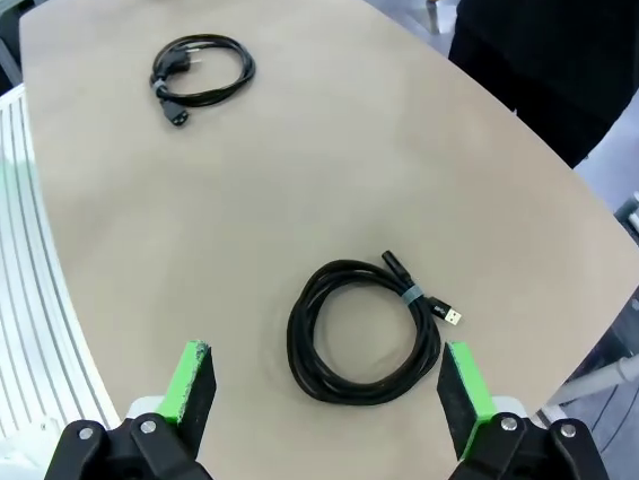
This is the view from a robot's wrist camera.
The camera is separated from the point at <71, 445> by 8 cm.
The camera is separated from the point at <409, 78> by 53 cm.
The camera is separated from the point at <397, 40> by 58 cm.
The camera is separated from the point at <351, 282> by 39 cm.
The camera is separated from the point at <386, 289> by 38 cm.
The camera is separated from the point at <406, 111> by 50 cm.
